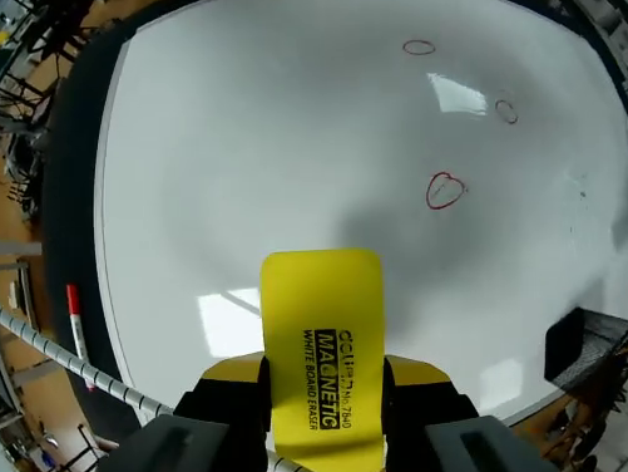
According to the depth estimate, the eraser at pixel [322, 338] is 9.1 cm from the camera.
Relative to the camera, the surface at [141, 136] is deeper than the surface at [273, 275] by 12.2 cm.
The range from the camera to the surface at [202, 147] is 21.3 cm.
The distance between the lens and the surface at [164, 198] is 21.3 cm.
